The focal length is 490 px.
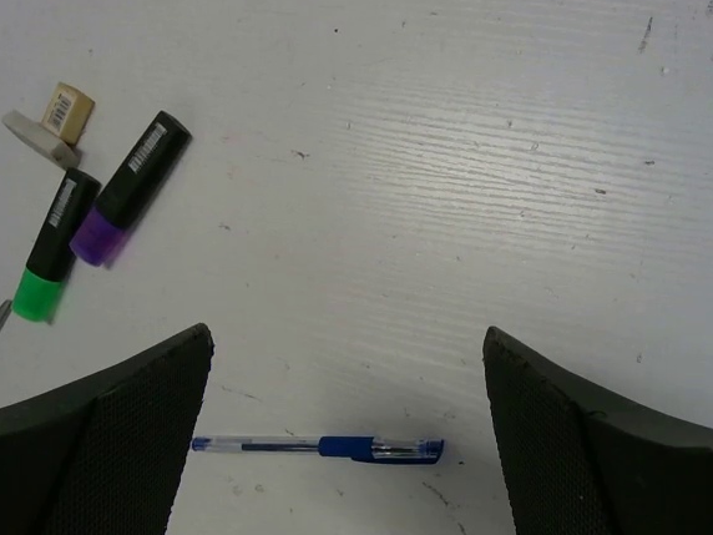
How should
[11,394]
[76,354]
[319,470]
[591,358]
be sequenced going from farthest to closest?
[11,394]
[76,354]
[319,470]
[591,358]

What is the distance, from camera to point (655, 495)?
0.196 feet

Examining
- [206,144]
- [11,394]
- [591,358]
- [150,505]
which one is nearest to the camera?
[150,505]

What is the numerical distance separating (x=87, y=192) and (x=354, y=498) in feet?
0.83

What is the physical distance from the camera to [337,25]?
0.26 meters

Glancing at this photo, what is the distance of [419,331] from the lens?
242 millimetres

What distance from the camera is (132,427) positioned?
100 millimetres

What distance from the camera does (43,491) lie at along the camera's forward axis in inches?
2.85

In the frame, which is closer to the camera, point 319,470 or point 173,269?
point 319,470

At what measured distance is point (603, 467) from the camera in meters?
0.07

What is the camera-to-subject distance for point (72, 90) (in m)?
0.32

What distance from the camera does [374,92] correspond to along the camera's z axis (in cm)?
25.5

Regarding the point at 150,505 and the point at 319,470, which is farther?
the point at 319,470

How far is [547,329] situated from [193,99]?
240 millimetres

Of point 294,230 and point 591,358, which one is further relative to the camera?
point 294,230

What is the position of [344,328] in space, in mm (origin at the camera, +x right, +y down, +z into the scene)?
(-6, 32, 257)

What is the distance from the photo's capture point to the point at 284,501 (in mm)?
268

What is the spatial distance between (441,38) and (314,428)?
8.32 inches

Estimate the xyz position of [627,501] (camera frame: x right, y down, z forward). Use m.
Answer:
(0.038, 0.033, 0.066)

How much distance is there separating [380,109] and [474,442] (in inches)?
6.78

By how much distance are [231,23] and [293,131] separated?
0.264 ft

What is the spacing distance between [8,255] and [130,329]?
129mm

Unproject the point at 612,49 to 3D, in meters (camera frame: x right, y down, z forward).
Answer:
(0.112, -0.096, 0.212)
